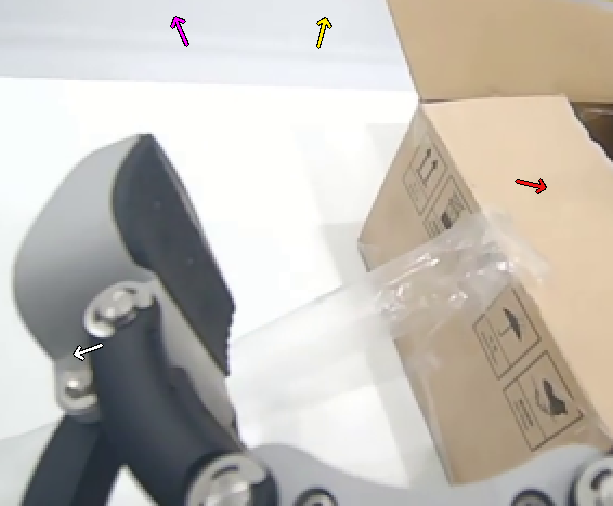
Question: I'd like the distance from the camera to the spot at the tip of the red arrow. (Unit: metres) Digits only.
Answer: 0.29

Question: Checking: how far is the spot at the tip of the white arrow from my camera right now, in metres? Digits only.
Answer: 0.09

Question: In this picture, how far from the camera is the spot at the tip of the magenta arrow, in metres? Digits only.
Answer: 1.60

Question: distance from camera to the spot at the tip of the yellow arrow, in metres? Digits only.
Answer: 1.80

